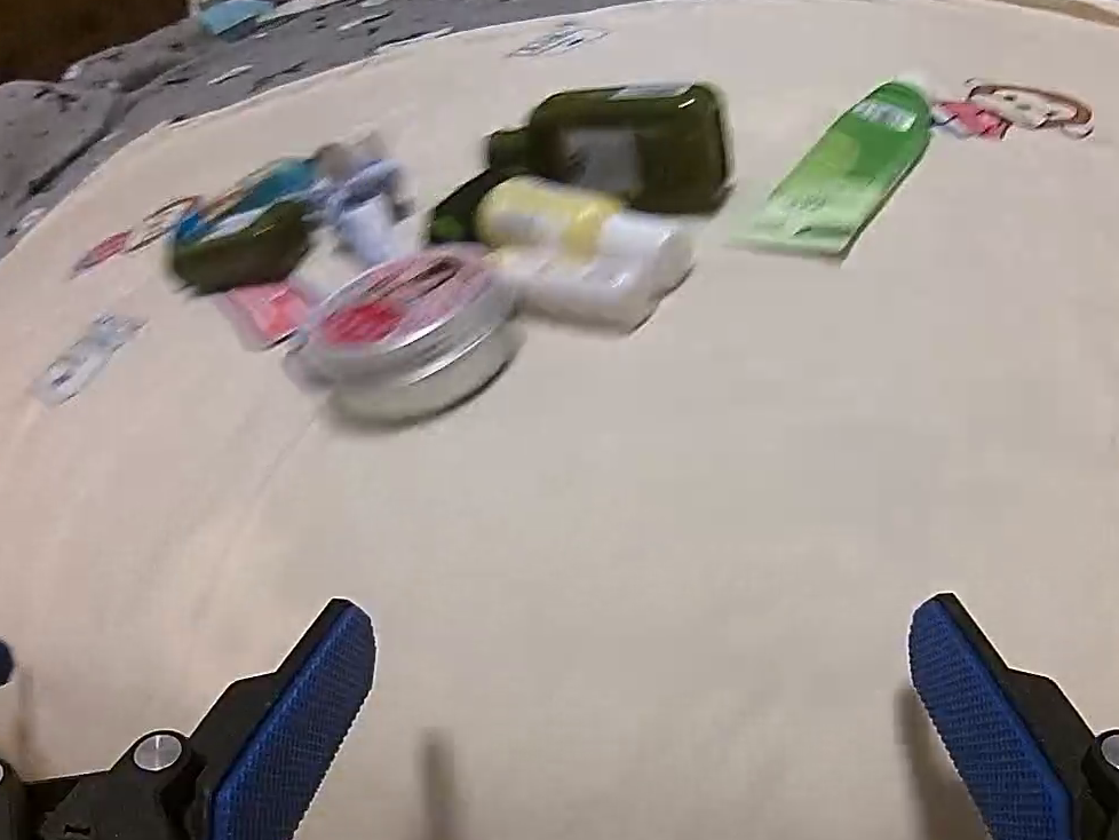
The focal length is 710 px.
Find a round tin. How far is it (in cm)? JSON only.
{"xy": [418, 333], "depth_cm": 19.4}
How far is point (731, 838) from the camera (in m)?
0.117
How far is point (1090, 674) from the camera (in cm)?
11.8
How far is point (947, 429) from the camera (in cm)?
17.1
